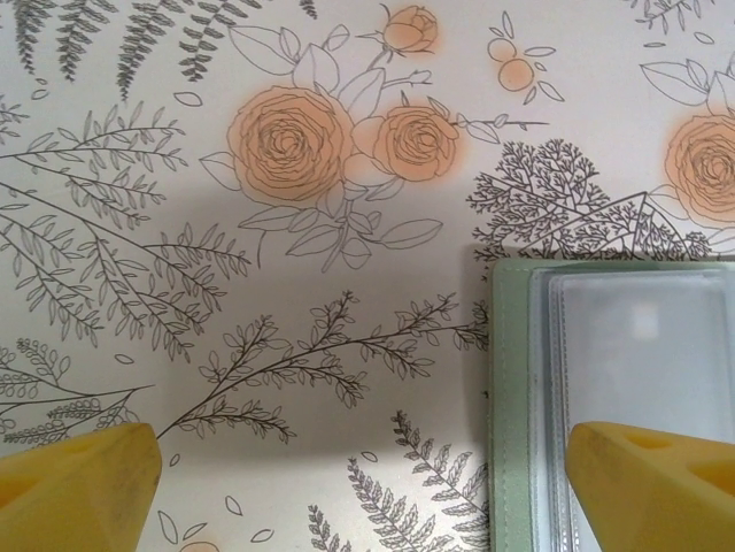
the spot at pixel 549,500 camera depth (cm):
13.1
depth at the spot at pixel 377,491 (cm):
13.5
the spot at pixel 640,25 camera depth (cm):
15.7
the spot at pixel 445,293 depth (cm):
14.3
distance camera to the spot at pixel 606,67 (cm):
15.5
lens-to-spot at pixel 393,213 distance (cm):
14.5
